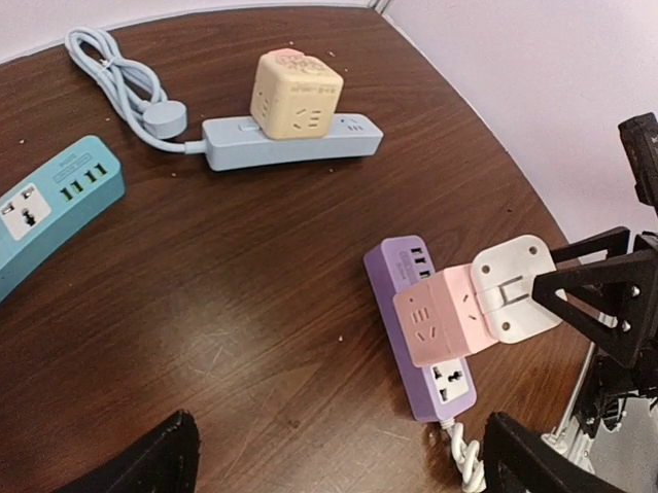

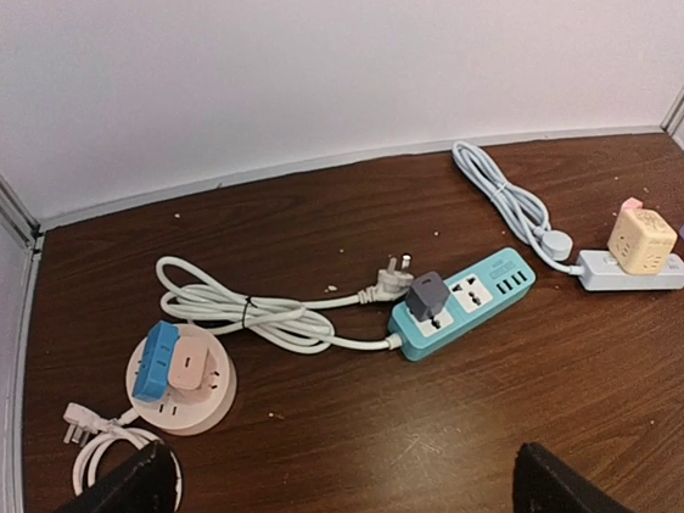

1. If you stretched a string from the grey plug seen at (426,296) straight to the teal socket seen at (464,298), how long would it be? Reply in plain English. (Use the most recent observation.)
About 5.8 cm.
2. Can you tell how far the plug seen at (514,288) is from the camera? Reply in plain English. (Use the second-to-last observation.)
Somewhere near 19.8 cm.
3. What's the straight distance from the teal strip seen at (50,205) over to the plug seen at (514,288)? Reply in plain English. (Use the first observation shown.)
Roughly 31.4 cm in a straight line.
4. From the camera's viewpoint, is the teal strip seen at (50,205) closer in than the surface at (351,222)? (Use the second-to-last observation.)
Yes.
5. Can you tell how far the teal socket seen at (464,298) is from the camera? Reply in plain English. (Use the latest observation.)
37.9 cm from the camera.
